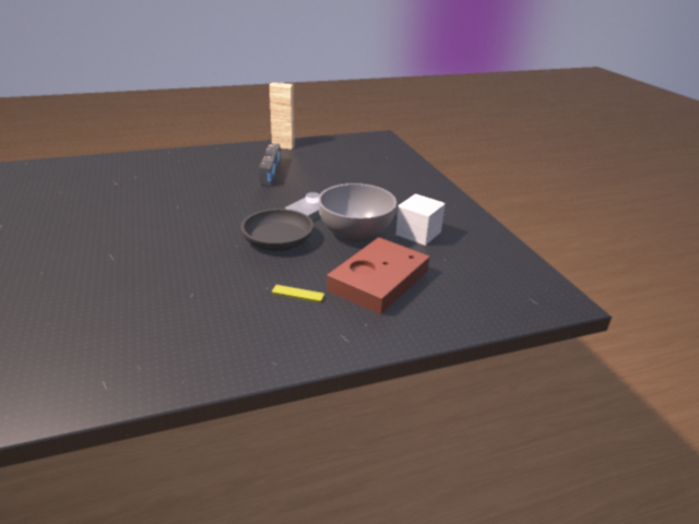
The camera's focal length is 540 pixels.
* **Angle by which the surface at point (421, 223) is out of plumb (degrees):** 0°
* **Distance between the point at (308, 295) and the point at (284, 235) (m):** 0.181m
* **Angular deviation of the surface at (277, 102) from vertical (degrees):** 0°
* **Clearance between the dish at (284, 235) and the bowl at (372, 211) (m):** 0.017m
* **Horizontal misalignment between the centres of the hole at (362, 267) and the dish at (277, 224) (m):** 0.193m
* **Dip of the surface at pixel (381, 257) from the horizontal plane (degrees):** 1°
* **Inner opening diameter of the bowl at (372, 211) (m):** 0.128m
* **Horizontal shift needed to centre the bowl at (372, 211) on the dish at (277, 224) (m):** 0.140m
